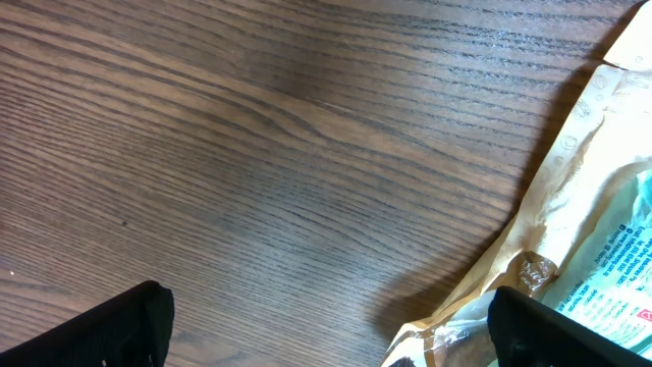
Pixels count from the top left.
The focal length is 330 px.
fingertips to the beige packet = Right by 10.7cm; up by 2.8cm; forward by 4.9cm.
